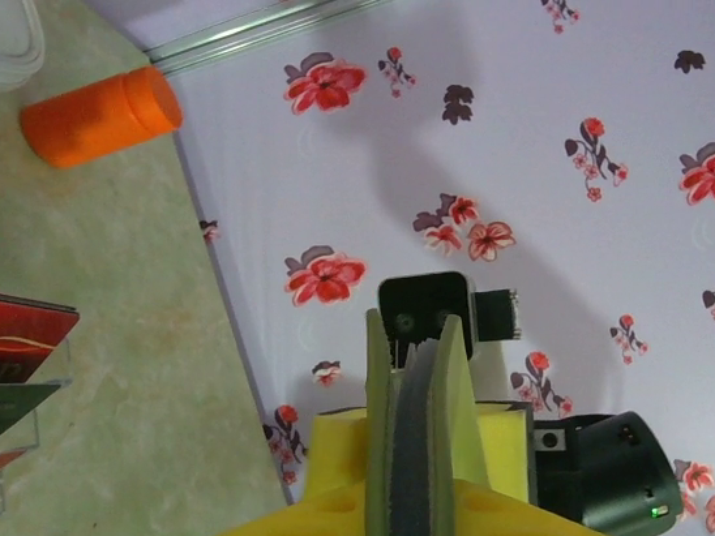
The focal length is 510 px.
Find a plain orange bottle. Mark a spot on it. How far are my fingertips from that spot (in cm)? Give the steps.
Where the fingertips would meet: at (409, 472), depth ≈ 9.5 cm
Plain orange bottle: at (120, 111), depth ≈ 40.1 cm
Ahead = object depth - fingertip depth = 40.1 - 9.5 = 30.6 cm
Right of the fingertips ≈ -22.4 cm
Down from the fingertips ≈ -18.9 cm
Total distance = sqrt(ahead^2 + right^2 + down^2) = sqrt(30.6^2 + (-22.4)^2 + (-18.9)^2) = 42.4 cm
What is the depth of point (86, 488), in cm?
35.7
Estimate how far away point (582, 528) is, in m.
0.07
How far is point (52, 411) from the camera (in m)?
0.35
